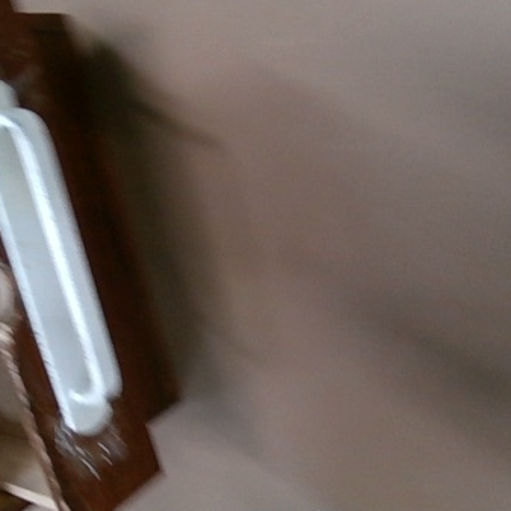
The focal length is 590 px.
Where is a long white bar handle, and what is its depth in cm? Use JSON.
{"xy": [41, 274], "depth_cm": 33.9}
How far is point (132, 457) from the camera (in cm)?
42.2
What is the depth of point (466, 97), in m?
0.29
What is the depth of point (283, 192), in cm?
38.8
